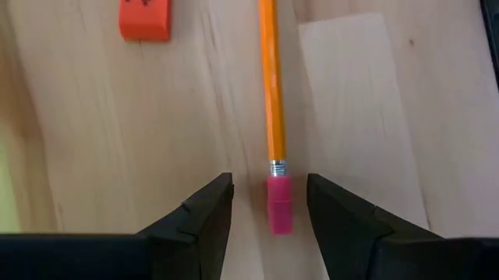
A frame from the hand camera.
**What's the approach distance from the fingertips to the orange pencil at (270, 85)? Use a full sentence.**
The forward offset of the orange pencil at (270, 85) from the gripper's fingertips along the gripper's pointing direction is 0.6 inches.

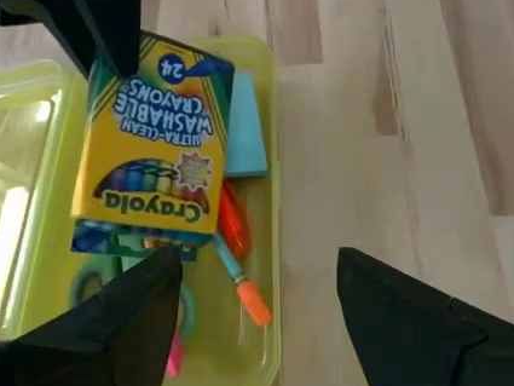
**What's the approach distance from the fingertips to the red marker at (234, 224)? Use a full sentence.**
The forward offset of the red marker at (234, 224) from the gripper's fingertips along the gripper's pointing direction is 4.6 inches.

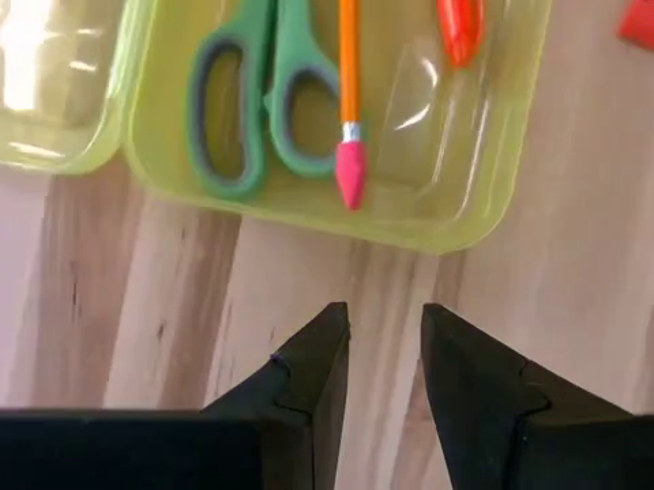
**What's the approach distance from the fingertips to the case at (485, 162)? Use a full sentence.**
The forward offset of the case at (485, 162) from the gripper's fingertips along the gripper's pointing direction is 3.7 inches.

